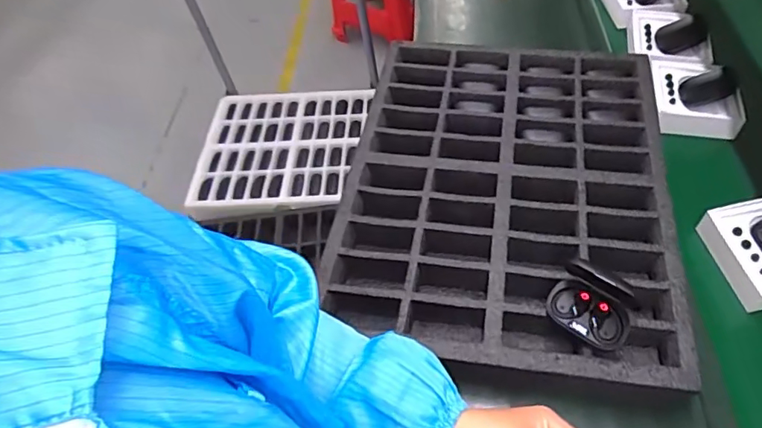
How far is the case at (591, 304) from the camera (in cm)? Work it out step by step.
Endpoints: (549, 292), (628, 336)
Real size: about 9.7 cm
Size in pixels = sqrt((628 - 549)^2 + (336 - 292)^2) = 90 px
Focal length: about 510 px
Depth = focal length * real size / size in pixels = 510 * 9.7 / 90 = 55.0 cm
